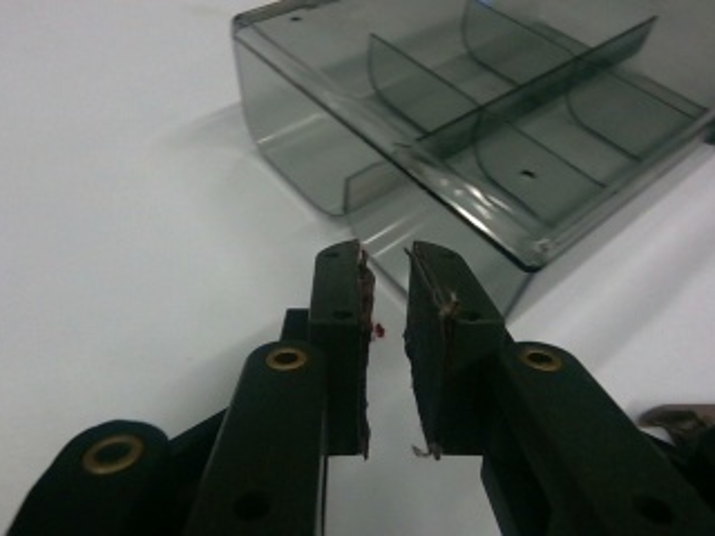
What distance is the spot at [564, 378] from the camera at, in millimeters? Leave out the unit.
68
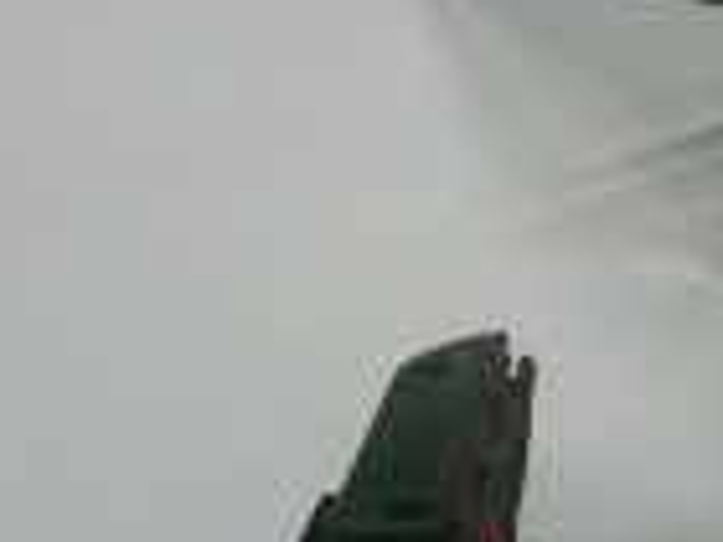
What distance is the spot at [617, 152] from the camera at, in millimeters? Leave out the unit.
193
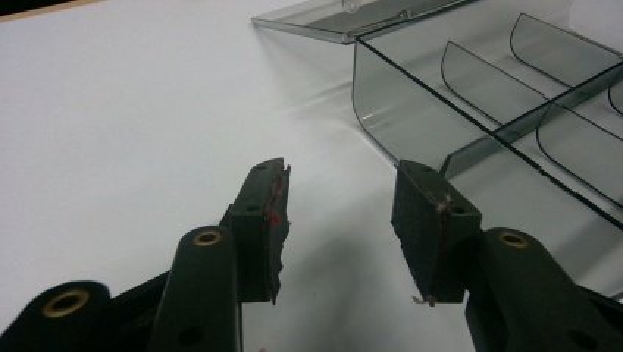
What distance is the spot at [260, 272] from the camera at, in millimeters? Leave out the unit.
75
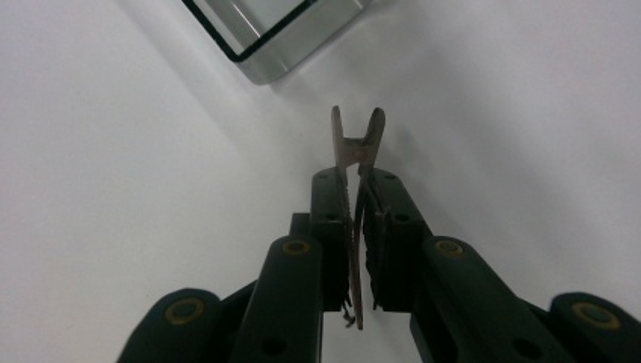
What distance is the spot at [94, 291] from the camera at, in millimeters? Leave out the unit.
135
